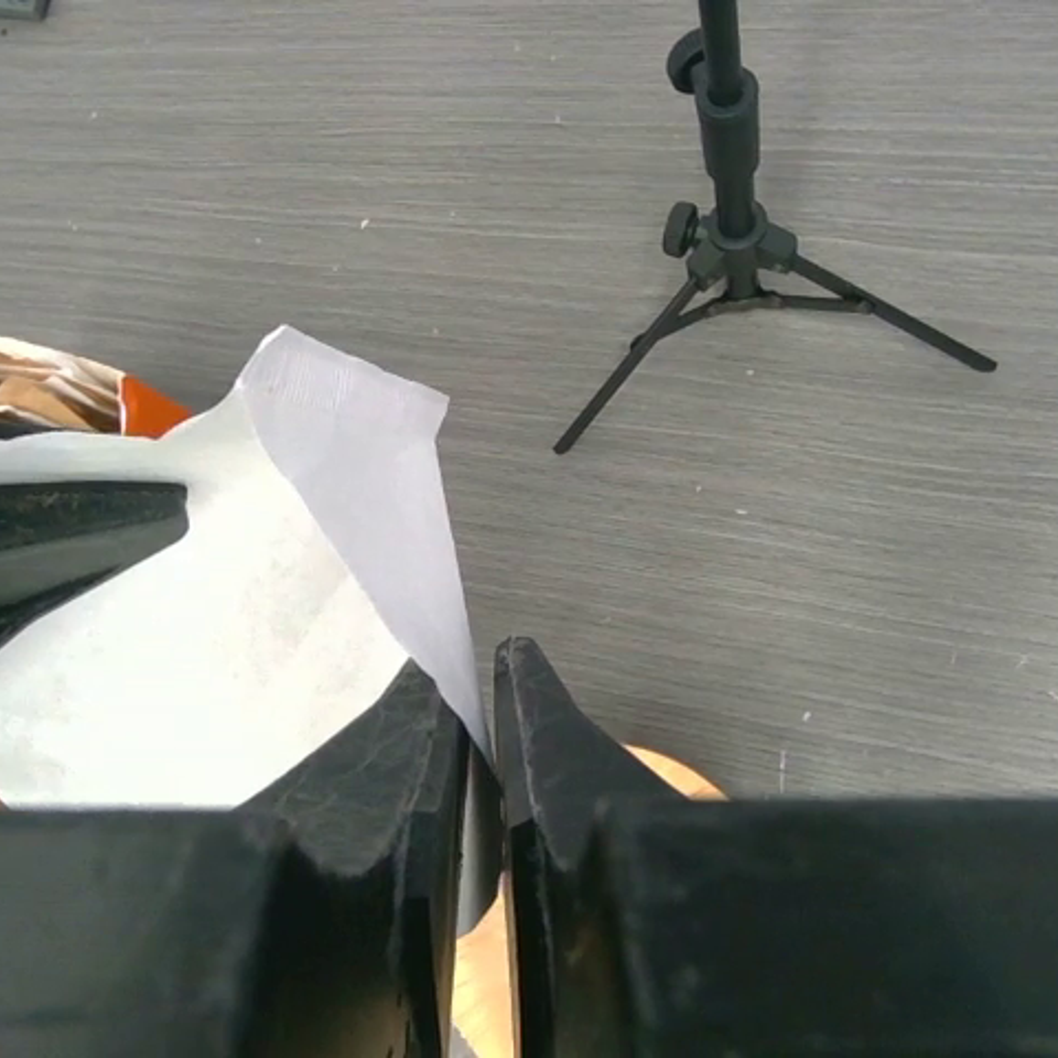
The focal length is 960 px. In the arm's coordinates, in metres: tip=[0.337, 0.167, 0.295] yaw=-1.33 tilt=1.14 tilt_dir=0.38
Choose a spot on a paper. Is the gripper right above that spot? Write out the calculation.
Paper: at (168, 693)
Going straight down, the gripper lands at: (668, 732)
Offset right in the picture: about -0.053 m
Offset up in the picture: about -0.006 m (measured in the arm's xy plane; from this camera angle, the point appears above the landing spot)
Picture right, in the arm's axes = (cos(yaw), sin(yaw)) = (cos(-1.33), sin(-1.33)) = (0.238, -0.971)
Picture up, in the arm's axes = (-sin(yaw), cos(yaw)) = (0.971, 0.238)
Move = offset right * picture right + offset up * picture up = -0.053 * (0.238, -0.971) + (-0.006) * (0.971, 0.238) = (-0.018, 0.050) m
Target = tip + move = (0.337, 0.167) + (-0.018, 0.050) = (0.319, 0.217) m
Distance to move = sqrt((-0.018)^2 + 0.050^2) = 0.053 m
Lined up (within 0.02 m)? 0.053 >= 0.02, so no
